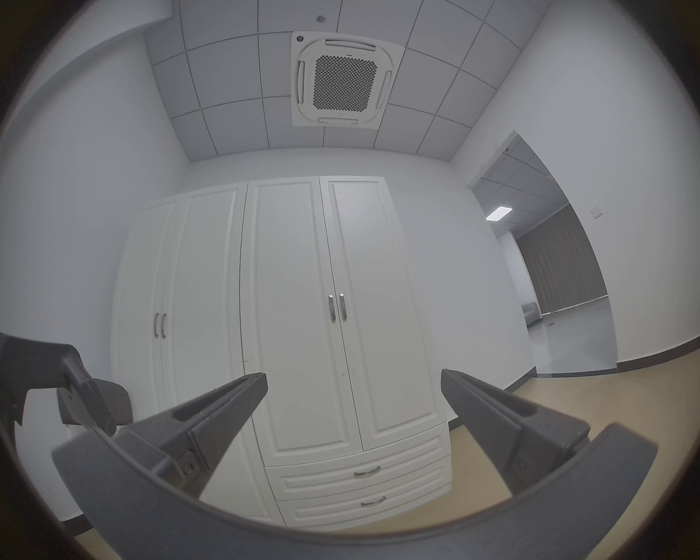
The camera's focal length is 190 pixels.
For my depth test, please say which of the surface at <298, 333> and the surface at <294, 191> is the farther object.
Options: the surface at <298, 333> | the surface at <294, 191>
the surface at <294, 191>
